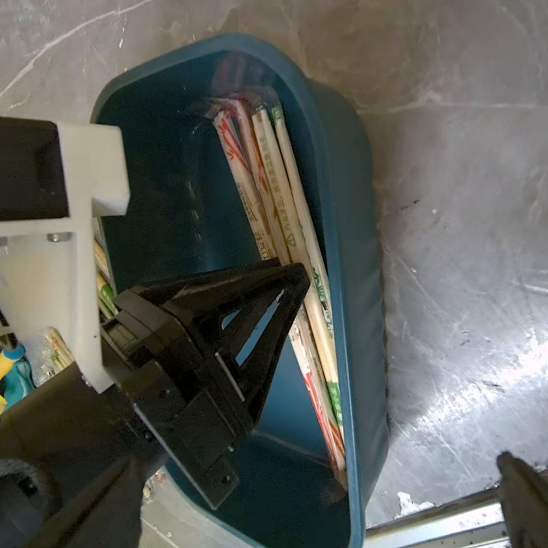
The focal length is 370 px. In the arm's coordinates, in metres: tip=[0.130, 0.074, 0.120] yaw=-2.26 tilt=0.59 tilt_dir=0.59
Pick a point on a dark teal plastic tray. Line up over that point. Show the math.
Dark teal plastic tray: pixel (182, 233)
Spot straight below the gripper: (435, 309)
Error right in the image ≈ -0.161 m
Error up in the image ≈ 0.023 m
Image right, in the arm's axes = (cos(yaw), sin(yaw)) = (cos(-2.26), sin(-2.26)) = (-0.636, -0.772)
Image up, in the arm's axes = (-sin(yaw), cos(yaw)) = (0.772, -0.636)
Move = error right * image right + error up * image up = -0.161 * (-0.636, -0.772) + 0.023 * (0.772, -0.636) = (0.120, 0.110) m
Goal = tip + move = (0.130, 0.074) + (0.120, 0.110) = (0.250, 0.184) m
Distance to move = sqrt(0.120^2 + 0.110^2) = 0.163 m
Lined up already (within 0.02 m)? 0.163 >= 0.02, so no
